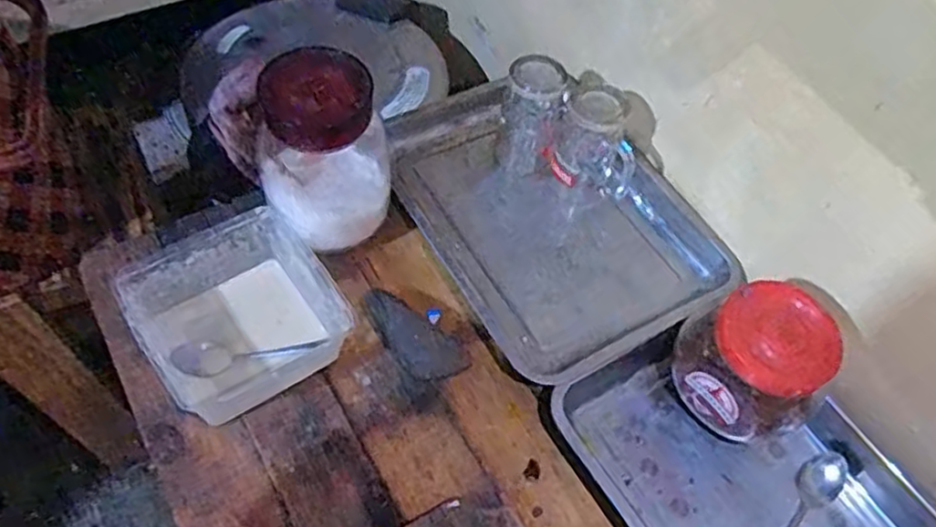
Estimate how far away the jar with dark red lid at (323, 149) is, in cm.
70.6
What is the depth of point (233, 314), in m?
0.64
